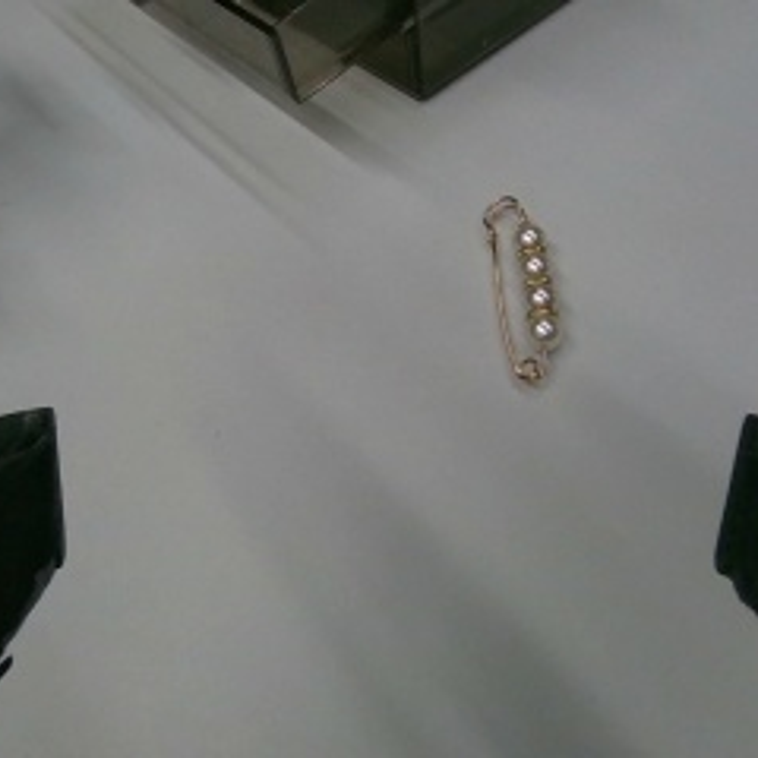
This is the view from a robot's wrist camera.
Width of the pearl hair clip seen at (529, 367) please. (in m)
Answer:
0.02
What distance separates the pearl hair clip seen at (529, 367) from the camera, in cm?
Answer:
22
